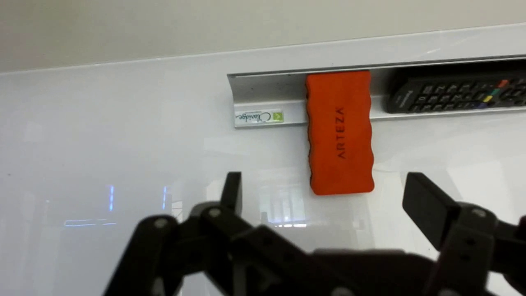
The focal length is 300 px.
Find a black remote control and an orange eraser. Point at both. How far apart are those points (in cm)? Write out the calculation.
Black remote control: at (481, 84), depth ≈ 26.4 cm
Orange eraser: at (338, 101), depth ≈ 26.8 cm
Gap across the image ≈ 12.4 cm
Depth gap = 26.8 − 26.4 = 0.4 cm
Straight-line distance = √(gap across the image² + depth gap²) = √(12.4² + 0.4²) = 12.4 cm
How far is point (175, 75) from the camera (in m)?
0.336
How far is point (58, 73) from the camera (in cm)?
34.3
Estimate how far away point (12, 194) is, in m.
0.309
